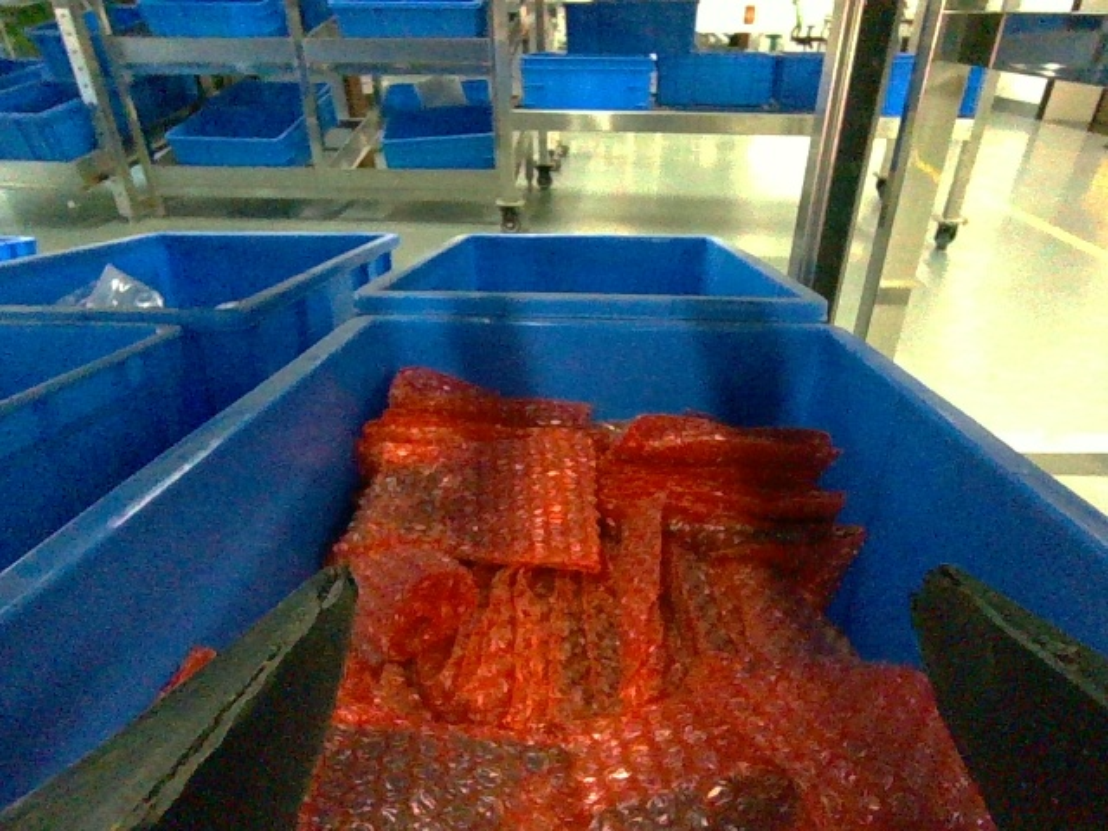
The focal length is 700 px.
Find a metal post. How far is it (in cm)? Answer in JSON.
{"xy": [863, 38], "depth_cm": 63.2}
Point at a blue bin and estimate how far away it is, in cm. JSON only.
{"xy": [487, 276], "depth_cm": 93.4}
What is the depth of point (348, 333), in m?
0.456
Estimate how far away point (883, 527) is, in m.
0.365
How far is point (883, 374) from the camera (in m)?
0.387
